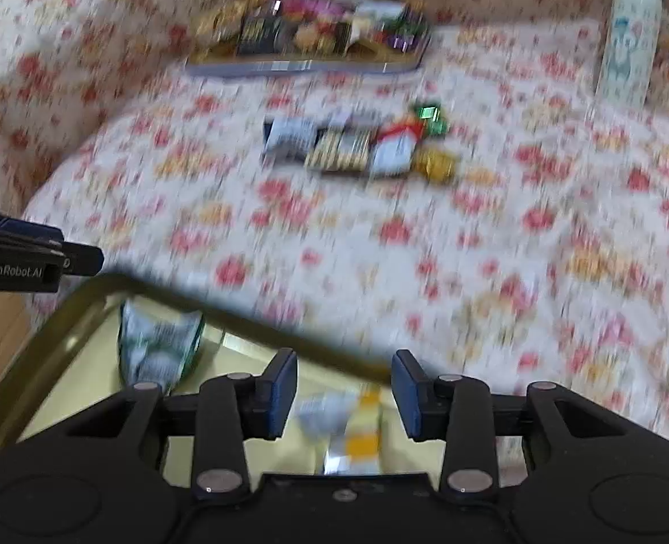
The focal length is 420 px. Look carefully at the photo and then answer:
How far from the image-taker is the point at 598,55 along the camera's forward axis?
0.436 m

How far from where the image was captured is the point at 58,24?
372 millimetres

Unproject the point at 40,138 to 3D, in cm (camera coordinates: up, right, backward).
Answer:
(15.9, -36.4, -41.7)

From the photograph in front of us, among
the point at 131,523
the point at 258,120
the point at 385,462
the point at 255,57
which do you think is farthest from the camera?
the point at 255,57

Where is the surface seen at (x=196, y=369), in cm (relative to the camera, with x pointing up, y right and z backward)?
(-6.8, -9.6, -28.2)

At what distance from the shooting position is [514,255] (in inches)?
10.98

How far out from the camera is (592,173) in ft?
1.051

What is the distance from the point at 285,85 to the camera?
1.493 ft

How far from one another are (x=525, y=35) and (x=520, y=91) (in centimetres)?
15.6

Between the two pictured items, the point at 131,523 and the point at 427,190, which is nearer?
the point at 131,523

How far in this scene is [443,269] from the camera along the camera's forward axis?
0.279 meters

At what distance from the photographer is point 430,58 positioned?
0.472 m

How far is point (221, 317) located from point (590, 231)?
0.280m

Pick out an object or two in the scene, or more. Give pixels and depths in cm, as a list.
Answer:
- silver-yellow packet [354,423]: 23.6 cm
- green-white packet [159,349]: 26.4 cm
- pale bottle [629,34]: 34.2 cm
- flowered cover [566,251]: 27.4 cm
- gold tray [76,372]: 28.5 cm

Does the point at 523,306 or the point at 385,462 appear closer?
the point at 385,462

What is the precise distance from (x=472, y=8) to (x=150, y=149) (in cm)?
46.7

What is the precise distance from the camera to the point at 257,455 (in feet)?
0.787

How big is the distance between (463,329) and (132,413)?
210 millimetres
